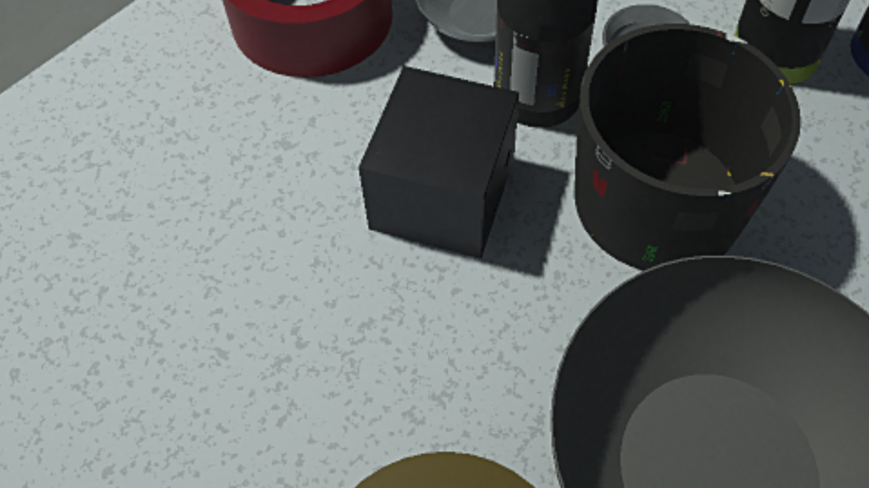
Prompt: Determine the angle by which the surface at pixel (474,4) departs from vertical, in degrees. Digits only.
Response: 90

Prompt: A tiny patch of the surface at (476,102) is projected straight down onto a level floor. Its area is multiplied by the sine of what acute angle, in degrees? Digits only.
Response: 90

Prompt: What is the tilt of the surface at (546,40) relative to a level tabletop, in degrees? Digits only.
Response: 90

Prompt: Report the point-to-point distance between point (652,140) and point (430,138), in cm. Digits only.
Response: 14.3

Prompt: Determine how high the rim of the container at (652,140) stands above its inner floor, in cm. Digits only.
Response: 8.1

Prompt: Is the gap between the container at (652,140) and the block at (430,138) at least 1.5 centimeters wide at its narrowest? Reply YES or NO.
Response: YES

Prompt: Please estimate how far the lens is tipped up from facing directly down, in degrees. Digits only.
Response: 30

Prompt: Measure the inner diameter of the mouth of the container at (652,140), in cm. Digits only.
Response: 9.8

